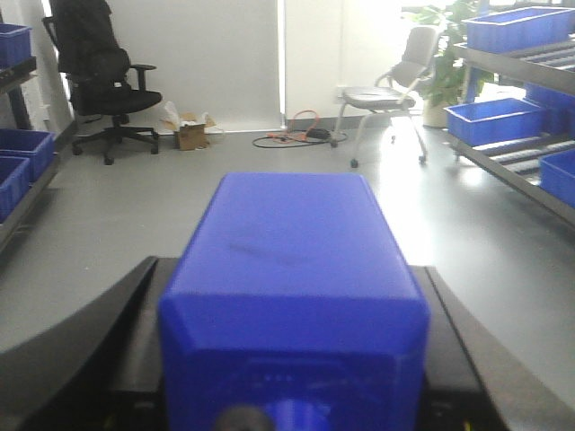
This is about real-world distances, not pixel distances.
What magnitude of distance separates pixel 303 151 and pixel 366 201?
3.081m

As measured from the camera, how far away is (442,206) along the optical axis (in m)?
2.373

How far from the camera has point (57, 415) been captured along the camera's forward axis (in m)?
0.061

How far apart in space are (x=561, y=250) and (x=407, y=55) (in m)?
1.635

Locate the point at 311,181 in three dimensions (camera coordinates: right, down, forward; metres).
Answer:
(0.009, -0.004, 0.115)

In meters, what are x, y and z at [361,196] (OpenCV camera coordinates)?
(0.020, 0.000, 0.107)

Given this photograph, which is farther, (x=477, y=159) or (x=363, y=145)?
(x=363, y=145)

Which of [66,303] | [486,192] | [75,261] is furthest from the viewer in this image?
[486,192]

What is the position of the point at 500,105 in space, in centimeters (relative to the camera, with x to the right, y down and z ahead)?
(136.0, -54.9, 271.8)

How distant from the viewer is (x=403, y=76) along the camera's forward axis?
9.730 feet

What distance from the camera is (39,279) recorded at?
1861 millimetres

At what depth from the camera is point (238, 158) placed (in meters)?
3.069

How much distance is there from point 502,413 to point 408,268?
2.6 centimetres

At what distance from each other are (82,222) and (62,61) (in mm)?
1227

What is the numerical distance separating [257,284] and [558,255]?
2.227 m

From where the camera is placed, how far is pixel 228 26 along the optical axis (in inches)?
127.73

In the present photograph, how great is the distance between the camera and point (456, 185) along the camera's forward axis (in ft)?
8.505

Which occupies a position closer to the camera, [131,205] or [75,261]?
[75,261]

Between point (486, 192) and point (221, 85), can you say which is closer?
point (486, 192)

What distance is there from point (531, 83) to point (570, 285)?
939 mm

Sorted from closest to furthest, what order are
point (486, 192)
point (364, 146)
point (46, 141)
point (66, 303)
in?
point (66, 303)
point (46, 141)
point (486, 192)
point (364, 146)

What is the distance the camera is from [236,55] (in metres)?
3.325

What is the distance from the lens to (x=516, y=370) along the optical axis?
0.074m
